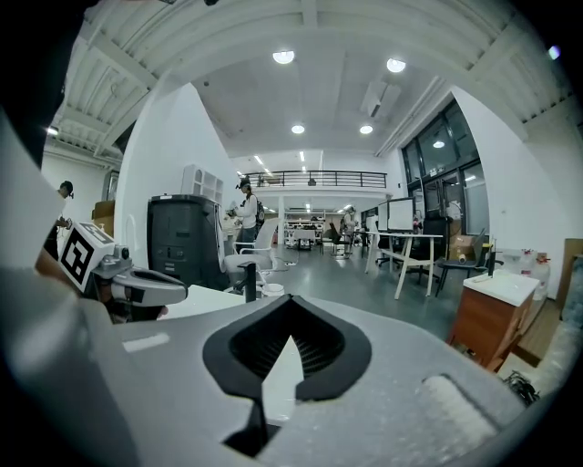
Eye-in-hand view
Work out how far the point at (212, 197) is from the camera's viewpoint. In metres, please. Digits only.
2.68

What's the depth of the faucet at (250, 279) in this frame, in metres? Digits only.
0.45

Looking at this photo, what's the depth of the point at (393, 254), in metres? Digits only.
1.75

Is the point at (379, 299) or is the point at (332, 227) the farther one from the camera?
point at (332, 227)

